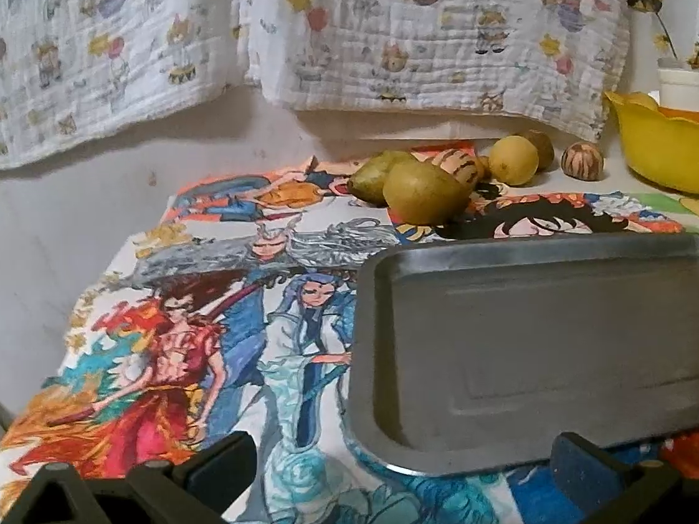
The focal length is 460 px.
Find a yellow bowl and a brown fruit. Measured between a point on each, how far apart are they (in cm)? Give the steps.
Yellow bowl: pixel (681, 154), depth ≈ 42.9 cm
Brown fruit: pixel (422, 194), depth ≈ 38.0 cm
Difference across the image ≈ 31.0 cm
Depth difference = 42.9 − 38.0 = 4.9 cm
Distance = √(difference across the image² + depth difference²) = √(31.0² + 4.9²) = 31.4 cm
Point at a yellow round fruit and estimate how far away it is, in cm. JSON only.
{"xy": [511, 157], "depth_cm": 46.6}
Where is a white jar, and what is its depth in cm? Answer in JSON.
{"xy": [688, 92], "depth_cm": 41.2}
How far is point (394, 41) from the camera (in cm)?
45.4
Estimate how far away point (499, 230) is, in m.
0.384
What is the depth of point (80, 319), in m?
0.267
